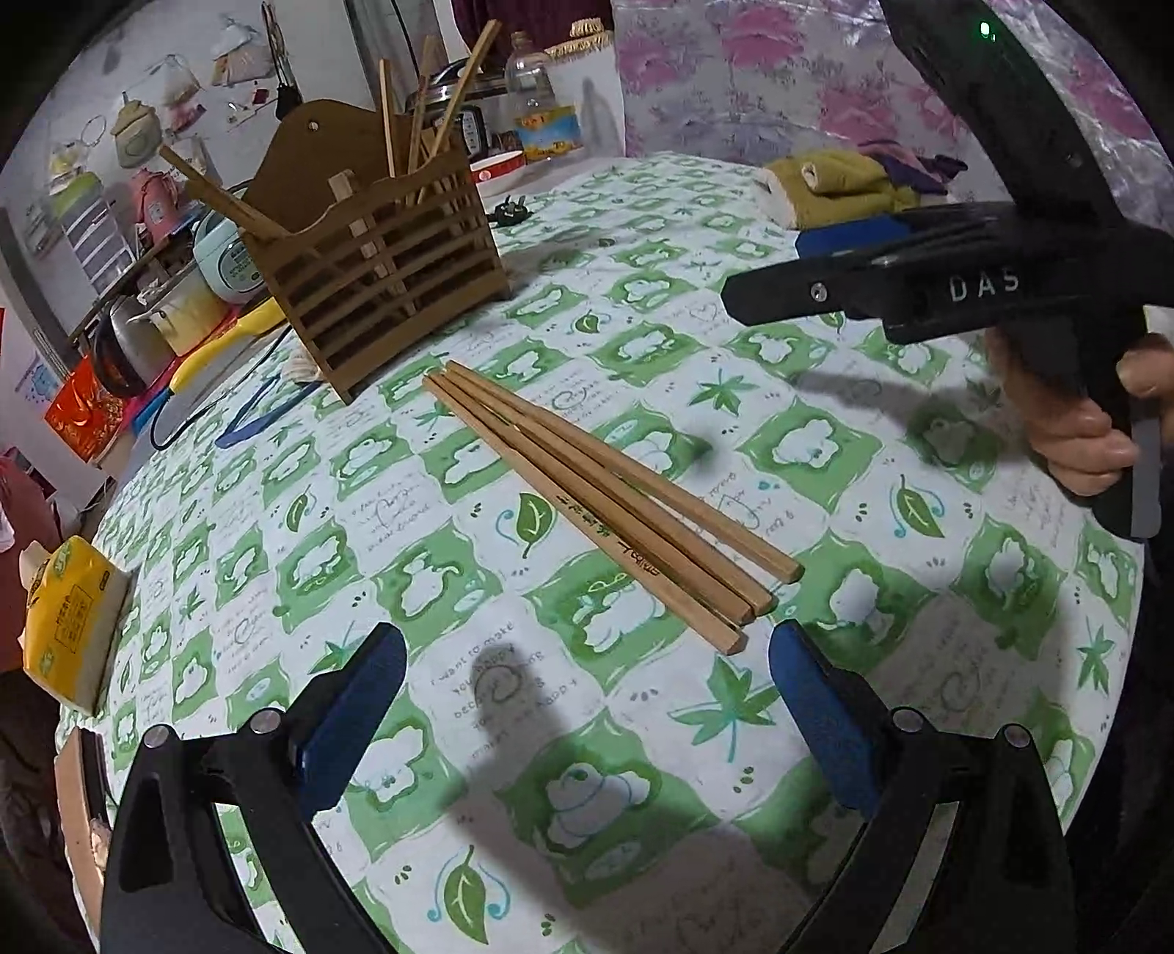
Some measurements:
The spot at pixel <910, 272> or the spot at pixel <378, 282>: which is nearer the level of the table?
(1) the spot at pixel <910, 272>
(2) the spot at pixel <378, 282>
(2)
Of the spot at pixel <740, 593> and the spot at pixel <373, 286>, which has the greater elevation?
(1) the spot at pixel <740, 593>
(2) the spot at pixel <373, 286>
(2)
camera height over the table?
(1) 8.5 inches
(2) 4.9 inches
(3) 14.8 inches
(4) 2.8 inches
(2)
